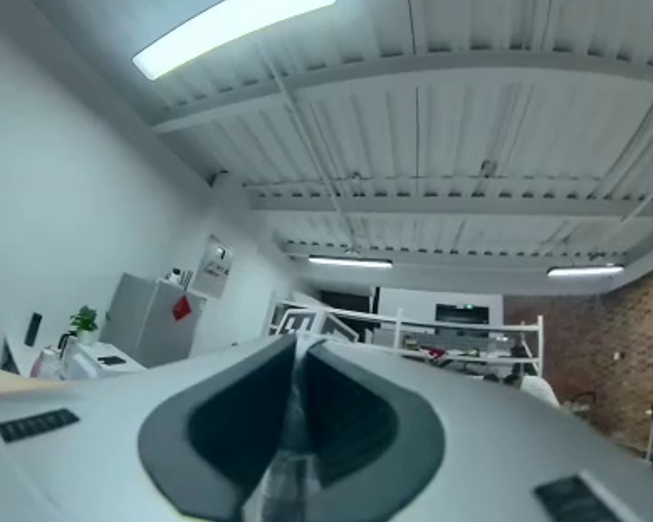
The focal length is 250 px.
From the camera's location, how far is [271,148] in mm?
2107

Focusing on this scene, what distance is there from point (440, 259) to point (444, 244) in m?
0.36

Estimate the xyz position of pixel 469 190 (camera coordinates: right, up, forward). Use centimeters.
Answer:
(137.4, 62.4, 222.0)

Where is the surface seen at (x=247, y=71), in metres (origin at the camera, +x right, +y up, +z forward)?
(-0.506, 1.254, 1.329)

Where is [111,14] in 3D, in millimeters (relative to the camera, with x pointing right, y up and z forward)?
(-1403, 1587, 806)

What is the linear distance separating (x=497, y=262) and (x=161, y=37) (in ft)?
14.47

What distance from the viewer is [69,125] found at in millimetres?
1061

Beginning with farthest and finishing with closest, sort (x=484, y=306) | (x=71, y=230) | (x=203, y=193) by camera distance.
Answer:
1. (x=484, y=306)
2. (x=203, y=193)
3. (x=71, y=230)

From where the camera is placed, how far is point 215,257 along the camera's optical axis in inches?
98.58

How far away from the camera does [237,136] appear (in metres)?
2.01

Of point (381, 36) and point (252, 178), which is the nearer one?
point (381, 36)

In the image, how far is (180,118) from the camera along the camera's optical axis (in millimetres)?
1567

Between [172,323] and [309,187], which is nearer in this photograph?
[172,323]

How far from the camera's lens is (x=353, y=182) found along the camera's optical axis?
7.919 feet

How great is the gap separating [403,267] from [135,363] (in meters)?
3.86

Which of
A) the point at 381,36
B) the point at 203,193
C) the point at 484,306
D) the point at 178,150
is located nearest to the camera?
the point at 381,36

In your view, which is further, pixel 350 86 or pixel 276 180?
pixel 276 180

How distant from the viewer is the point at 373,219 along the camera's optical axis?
310.6cm

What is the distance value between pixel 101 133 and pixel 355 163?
2.14 metres

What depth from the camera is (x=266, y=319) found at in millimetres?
3984

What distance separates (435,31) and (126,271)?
2.72 m

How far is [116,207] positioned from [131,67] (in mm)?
1148

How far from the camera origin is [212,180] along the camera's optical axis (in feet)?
8.41
